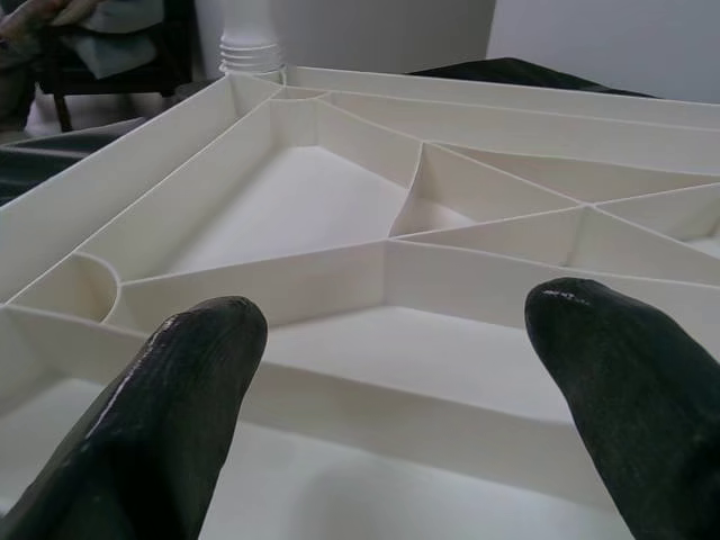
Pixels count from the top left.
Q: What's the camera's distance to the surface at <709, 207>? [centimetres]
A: That's 20.5 centimetres.
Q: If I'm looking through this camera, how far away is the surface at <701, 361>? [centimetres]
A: Depth: 6.4 centimetres.
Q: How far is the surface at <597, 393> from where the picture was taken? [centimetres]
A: 7.7 centimetres from the camera.
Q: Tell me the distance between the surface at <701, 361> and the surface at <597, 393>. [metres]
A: It comes to 0.017 metres.
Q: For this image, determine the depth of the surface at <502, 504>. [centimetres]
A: Around 12.0 centimetres.
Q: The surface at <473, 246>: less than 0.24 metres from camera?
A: Yep.
